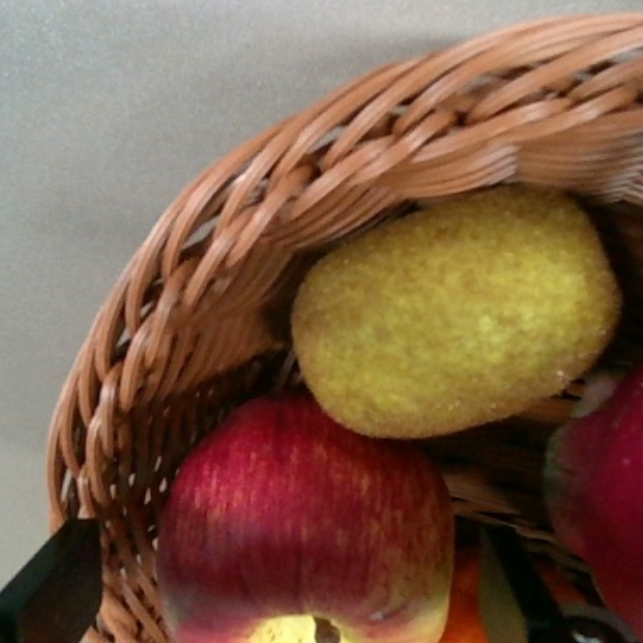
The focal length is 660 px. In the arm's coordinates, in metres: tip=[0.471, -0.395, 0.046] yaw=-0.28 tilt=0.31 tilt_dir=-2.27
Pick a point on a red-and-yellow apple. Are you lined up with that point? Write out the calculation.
Red-and-yellow apple: pixel (303, 538)
Spot straight below the gripper: (290, 563)
Gap right in the image ≈ 0.008 m
Gap up in the image ≈ 0.025 m
Image right, in the arm's axes = (cos(yaw), sin(yaw)) = (cos(-0.28), sin(-0.28)) = (0.961, -0.276)
Image up, in the arm's axes = (-sin(yaw), cos(yaw)) = (0.276, 0.961)
Move = gap right × image right + gap up × image up = 0.008 × (0.961, -0.276) + 0.025 × (0.276, 0.961) = (0.015, 0.022) m
Target = tip + move = (0.471, -0.395) + (0.015, 0.022) = (0.486, -0.373) m
Distance to move = √(0.015² + 0.022²) = 0.027 m
Lined up (within 0.02 m)? 0.027 ≥ 0.02, so no
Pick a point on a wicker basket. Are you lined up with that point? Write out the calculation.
Wicker basket: pixel (227, 239)
Spot straight below the gripper: (290, 563)
Gap right in the image ≈ -0.004 m
Gap up in the image ≈ 0.087 m
Image right, in the arm's axes = (cos(yaw), sin(yaw)) = (cos(-0.28), sin(-0.28)) = (0.961, -0.276)
Image up, in the arm's axes = (-sin(yaw), cos(yaw)) = (0.276, 0.961)
Move = gap right × image right + gap up × image up = -0.004 × (0.961, -0.276) + 0.087 × (0.276, 0.961) = (0.020, 0.085) m
Target = tip + move = (0.471, -0.395) + (0.020, 0.085) = (0.491, -0.310) m
Distance to move = √(0.020² + 0.085²) = 0.087 m
Lined up (within 0.02 m)? 0.087 ≥ 0.02, so no
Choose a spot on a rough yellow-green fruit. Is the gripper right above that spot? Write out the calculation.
Rough yellow-green fruit: pixel (454, 308)
Spot straight below the gripper: (290, 563)
Gap right in the image ≈ 0.037 m
Gap up in the image ≈ 0.075 m
Image right, in the arm's axes = (cos(yaw), sin(yaw)) = (cos(-0.28), sin(-0.28)) = (0.961, -0.276)
Image up, in the arm's axes = (-sin(yaw), cos(yaw)) = (0.276, 0.961)
Move = gap right × image right + gap up × image up = 0.037 × (0.961, -0.276) + 0.075 × (0.276, 0.961) = (0.056, 0.062) m
Target = tip + move = (0.471, -0.395) + (0.056, 0.062) = (0.527, -0.333) m
Distance to move = √(0.056² + 0.062²) = 0.084 m
Lined up (within 0.02 m)? 0.084 ≥ 0.02, so no
